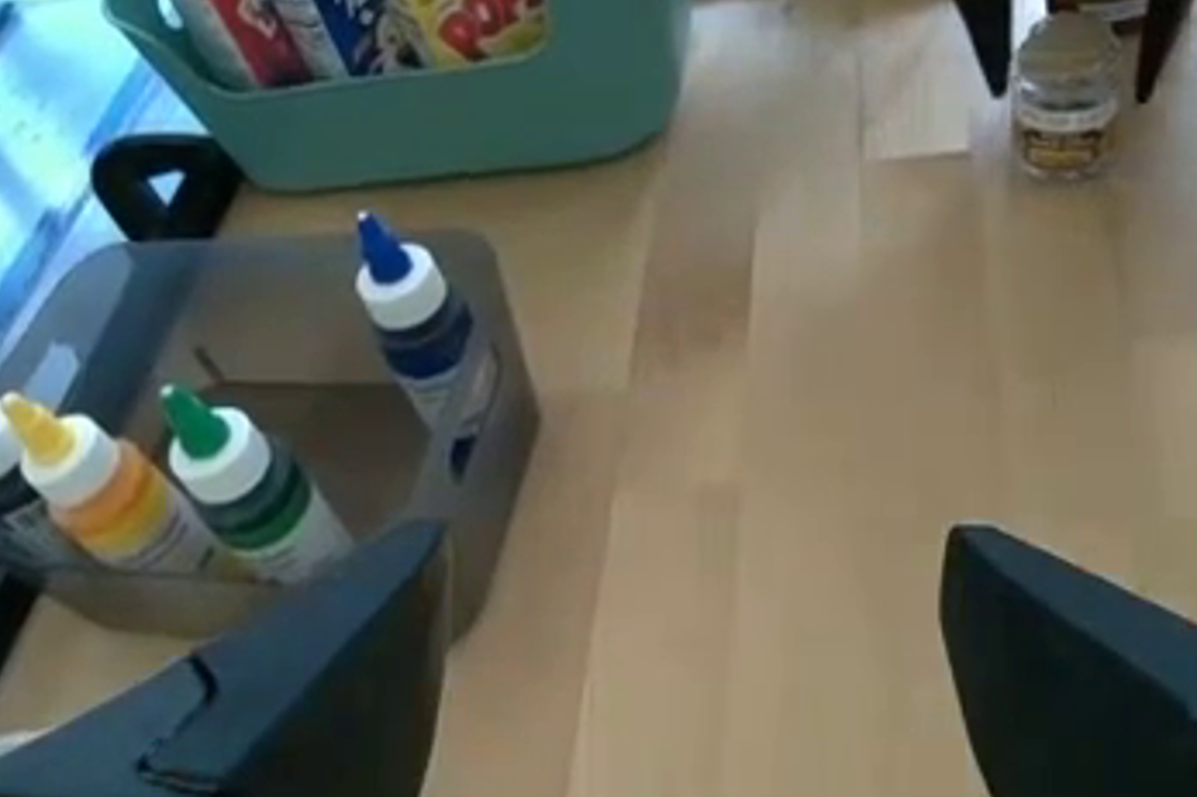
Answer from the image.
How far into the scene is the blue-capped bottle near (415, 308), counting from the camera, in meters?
0.378 m

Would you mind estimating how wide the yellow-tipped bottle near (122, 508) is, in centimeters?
3.5 cm

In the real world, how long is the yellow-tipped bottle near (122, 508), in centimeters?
8.7 cm

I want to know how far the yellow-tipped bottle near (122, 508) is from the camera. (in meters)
0.374 m

